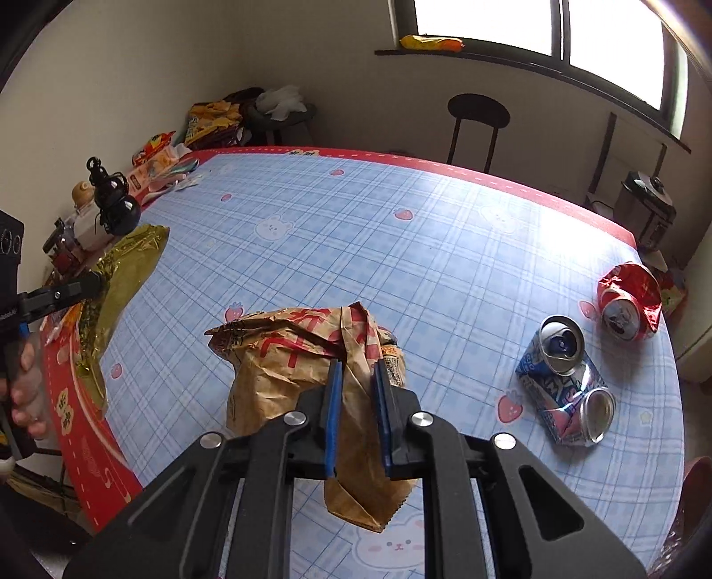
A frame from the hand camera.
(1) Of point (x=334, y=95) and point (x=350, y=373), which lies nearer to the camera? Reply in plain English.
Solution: Point (x=350, y=373) is nearer the lens.
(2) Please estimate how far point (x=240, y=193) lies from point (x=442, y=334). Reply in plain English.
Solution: Around 0.451 m, point to point.
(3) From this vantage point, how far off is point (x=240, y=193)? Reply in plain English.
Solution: 0.479 m, roughly.
